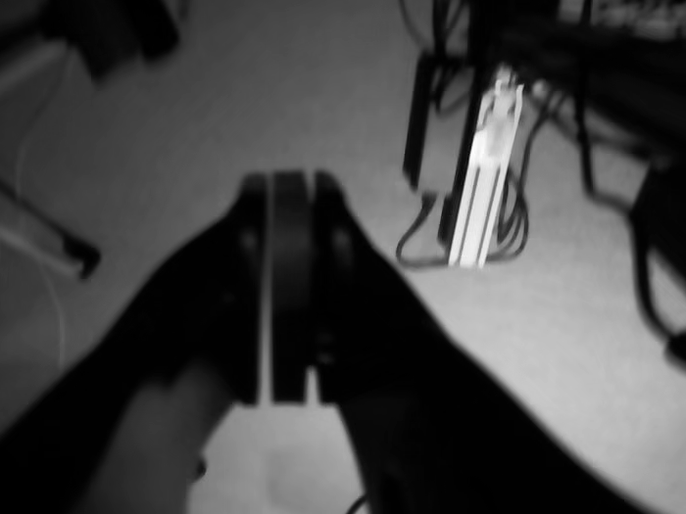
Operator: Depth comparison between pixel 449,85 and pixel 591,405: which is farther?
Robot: pixel 591,405
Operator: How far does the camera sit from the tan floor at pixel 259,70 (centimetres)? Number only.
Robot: 86.2
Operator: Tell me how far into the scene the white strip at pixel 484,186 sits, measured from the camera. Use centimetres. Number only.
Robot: 87.4
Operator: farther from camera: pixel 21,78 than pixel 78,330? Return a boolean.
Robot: False
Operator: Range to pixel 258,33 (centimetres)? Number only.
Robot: 83.4
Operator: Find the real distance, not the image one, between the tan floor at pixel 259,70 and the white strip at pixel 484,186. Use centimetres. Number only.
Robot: 40.8
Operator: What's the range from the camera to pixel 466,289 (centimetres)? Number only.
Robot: 101.4
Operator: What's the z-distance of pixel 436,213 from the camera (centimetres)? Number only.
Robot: 95.2
